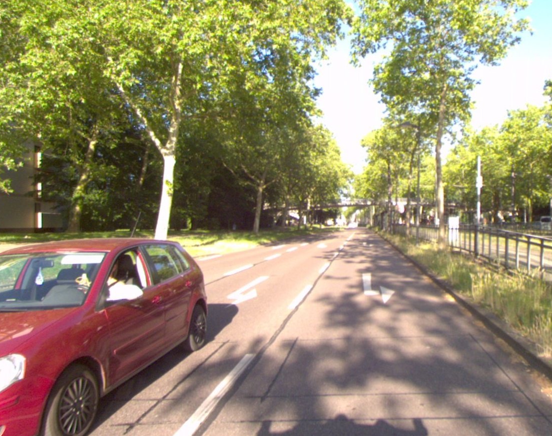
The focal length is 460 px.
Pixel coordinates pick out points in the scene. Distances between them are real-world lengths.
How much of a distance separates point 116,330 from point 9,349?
86 centimetres

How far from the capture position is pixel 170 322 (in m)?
5.18

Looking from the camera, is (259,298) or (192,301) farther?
(259,298)

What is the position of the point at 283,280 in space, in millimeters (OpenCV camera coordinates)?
(291, 1841, 13665)

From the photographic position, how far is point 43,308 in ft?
17.4

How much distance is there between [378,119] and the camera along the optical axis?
87.9 ft

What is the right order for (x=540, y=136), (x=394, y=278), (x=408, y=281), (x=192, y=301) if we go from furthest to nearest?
(x=540, y=136) → (x=394, y=278) → (x=408, y=281) → (x=192, y=301)

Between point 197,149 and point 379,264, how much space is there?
36.0 m

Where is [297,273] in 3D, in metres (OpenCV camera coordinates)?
(0.78, 1.85, 15.27)

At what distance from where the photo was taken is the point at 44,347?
351 cm

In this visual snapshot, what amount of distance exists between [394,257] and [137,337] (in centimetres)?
1623

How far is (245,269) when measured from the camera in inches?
679

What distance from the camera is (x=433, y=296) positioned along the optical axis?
9.40 meters

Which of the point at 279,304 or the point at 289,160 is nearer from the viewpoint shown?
the point at 279,304

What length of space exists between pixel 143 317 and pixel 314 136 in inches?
1405

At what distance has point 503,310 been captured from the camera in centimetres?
687

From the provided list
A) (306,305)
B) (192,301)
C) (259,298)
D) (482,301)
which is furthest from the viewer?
(259,298)

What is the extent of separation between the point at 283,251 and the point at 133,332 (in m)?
22.7

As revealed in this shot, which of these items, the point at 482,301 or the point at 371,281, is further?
the point at 371,281

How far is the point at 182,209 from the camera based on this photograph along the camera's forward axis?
156 feet

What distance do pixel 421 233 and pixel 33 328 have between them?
24340 millimetres

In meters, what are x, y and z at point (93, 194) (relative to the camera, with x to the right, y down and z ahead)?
(-13.48, -1.77, 37.48)

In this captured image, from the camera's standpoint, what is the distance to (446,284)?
390 inches
